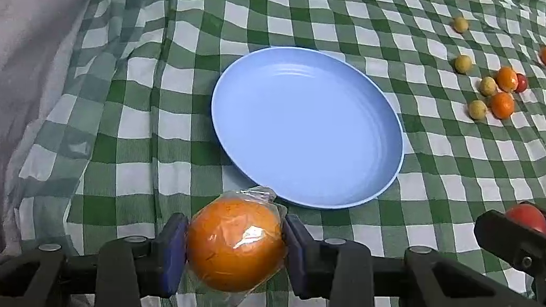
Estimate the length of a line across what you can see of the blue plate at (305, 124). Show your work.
Physical size ≈ 19.6 cm
Edge pixels: (221, 76), (394, 178)
Size in pixels = √((394 − 221)² + (178 − 76)²) = 201 px
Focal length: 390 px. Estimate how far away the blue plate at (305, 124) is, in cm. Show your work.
Depth = focal length × physical size / size in pixels = 390 × 19.6 / 201 = 38.0 cm
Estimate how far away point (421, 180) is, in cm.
37.5
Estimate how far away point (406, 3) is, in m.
0.577
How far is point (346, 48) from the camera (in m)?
0.489
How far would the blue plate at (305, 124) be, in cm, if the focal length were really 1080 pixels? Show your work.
Depth = focal length × physical size / size in pixels = 1080 × 19.6 / 201 = 105.3 cm
